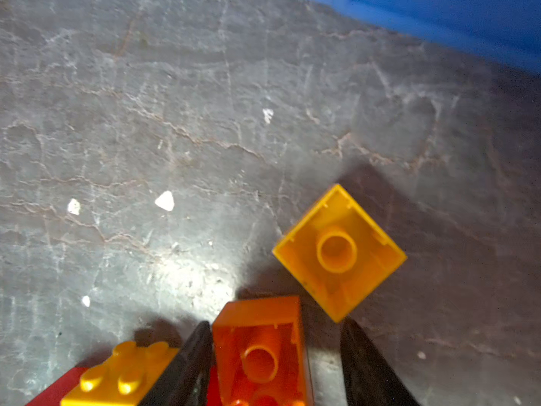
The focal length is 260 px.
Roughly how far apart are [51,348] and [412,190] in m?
0.19

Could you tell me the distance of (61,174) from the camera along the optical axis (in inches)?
4.99

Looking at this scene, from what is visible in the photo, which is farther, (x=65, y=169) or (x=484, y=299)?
(x=65, y=169)

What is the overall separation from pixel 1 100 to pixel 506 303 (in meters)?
0.24

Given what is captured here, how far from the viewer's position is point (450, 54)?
97mm

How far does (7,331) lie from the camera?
139mm

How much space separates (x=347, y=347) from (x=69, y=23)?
178 mm

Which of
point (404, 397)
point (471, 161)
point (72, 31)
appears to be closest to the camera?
point (404, 397)

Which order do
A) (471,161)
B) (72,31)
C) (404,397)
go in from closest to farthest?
(404,397)
(471,161)
(72,31)

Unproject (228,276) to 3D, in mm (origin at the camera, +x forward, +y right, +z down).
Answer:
(118, -19, 31)

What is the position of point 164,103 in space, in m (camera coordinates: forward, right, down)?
(0.116, -0.048, -0.042)

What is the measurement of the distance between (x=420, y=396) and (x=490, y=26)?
12.7cm

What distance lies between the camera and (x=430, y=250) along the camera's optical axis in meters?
0.10

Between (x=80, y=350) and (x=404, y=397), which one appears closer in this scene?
(x=404, y=397)

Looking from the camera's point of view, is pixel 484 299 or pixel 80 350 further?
pixel 80 350

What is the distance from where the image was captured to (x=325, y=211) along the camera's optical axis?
9.0 cm

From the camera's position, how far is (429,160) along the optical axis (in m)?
0.10

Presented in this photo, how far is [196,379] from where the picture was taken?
8.0 centimetres

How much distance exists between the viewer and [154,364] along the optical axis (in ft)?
0.35

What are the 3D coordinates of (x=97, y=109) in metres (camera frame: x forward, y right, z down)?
(0.121, -0.082, -0.042)

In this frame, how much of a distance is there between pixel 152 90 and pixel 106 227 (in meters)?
0.06

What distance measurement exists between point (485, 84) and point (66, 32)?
18.5 cm

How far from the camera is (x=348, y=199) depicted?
0.280 ft
